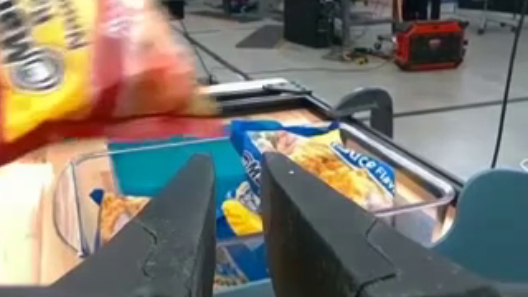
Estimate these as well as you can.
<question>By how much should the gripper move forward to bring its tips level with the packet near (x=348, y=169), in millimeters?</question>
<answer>226 millimeters</answer>
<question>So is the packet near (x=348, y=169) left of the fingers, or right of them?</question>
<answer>right</answer>
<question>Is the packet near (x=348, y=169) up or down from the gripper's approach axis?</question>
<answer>down</answer>
